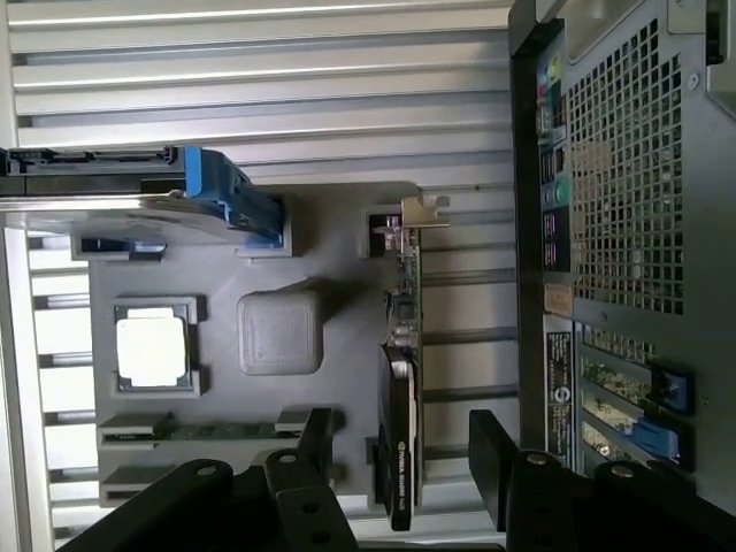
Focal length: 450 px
- Is the case at x=622, y=171 at less than 400 mm from the camera? Format: JSON
- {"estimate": true}
- How far back from the lens is the gpu at x=399, y=367? [millimetres] Roughly is fine. Format: JSON
- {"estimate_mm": 226}
- Which lies at a shorter distance from the camera: point x=579, y=291 or the gray tray at x=345, y=230? Format: JSON
- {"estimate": "point x=579, y=291"}
- Let me know the depth of point x=403, y=102. [millimetres] Roughly is fine. Format: JSON
- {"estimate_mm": 297}
- Distance of point x=613, y=454 from the lens? [millimetres] Roughly is fine. Format: JSON
- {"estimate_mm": 236}
- Estimate the true distance between the gray tray at x=345, y=230 and point x=403, y=102. [millimetres] Roughly is fine. Format: JSON
- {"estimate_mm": 92}
- What's the distance to point x=211, y=223 from the camera position? [millimetres] Roughly is fine. Format: JSON
- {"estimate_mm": 189}
- i need the depth for point x=190, y=454
[millimetres] Roughly is fine. Format: JSON
- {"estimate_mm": 287}
